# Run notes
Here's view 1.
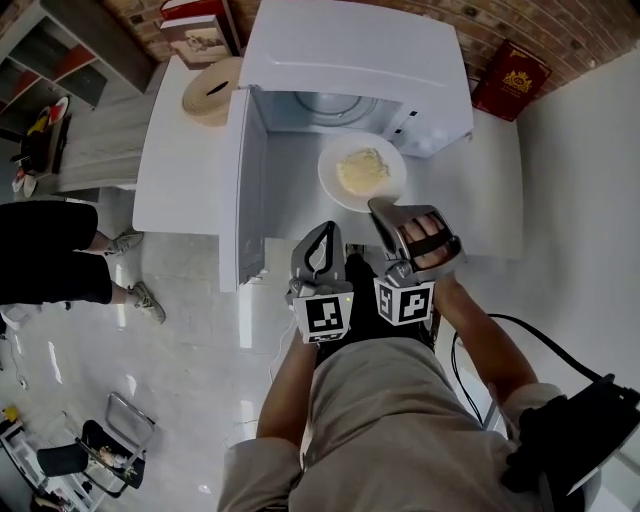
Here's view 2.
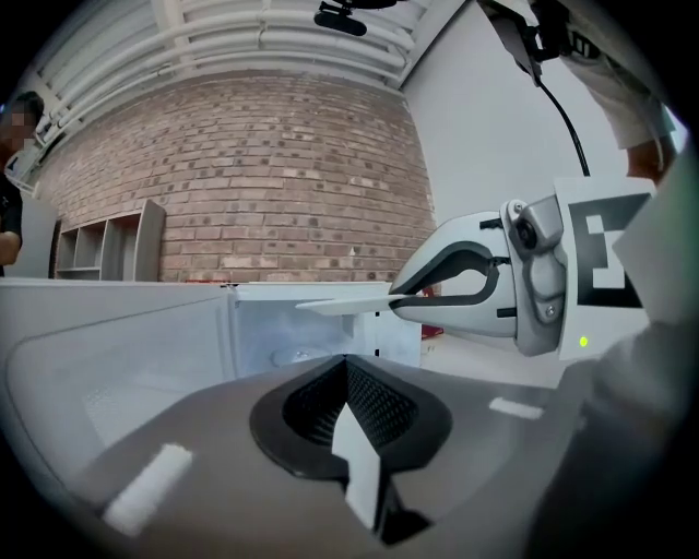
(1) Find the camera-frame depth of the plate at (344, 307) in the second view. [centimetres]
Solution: 13.9 cm
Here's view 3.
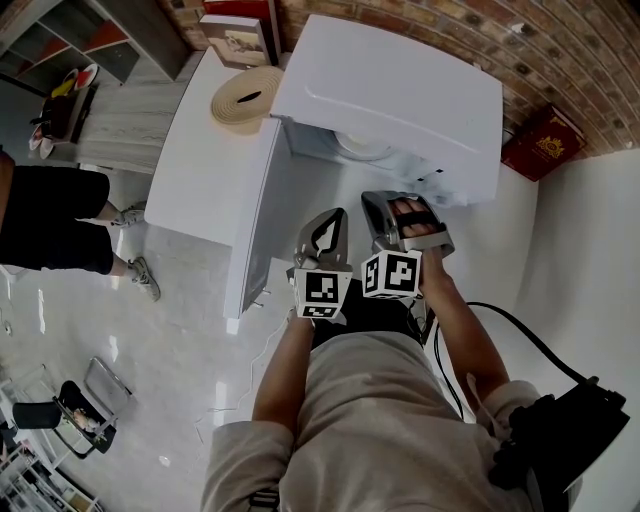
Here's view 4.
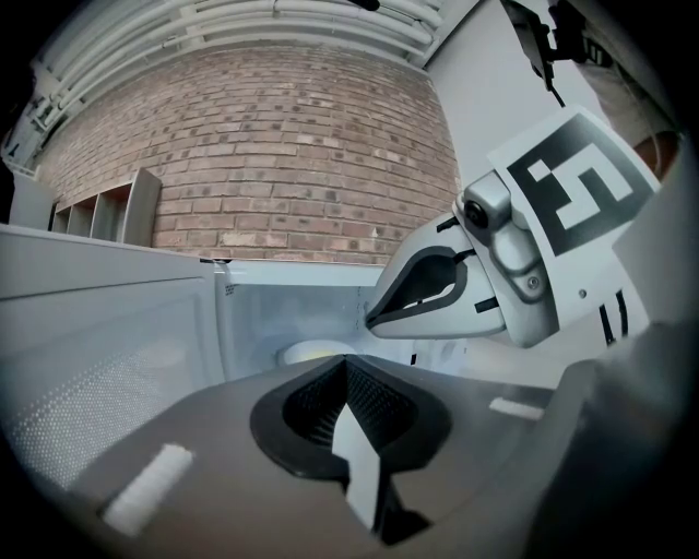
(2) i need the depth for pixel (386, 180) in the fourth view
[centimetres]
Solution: 59.8 cm
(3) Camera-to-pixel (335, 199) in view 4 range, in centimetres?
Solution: 54.9 cm
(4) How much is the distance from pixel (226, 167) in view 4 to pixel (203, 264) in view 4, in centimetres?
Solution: 54.7 cm
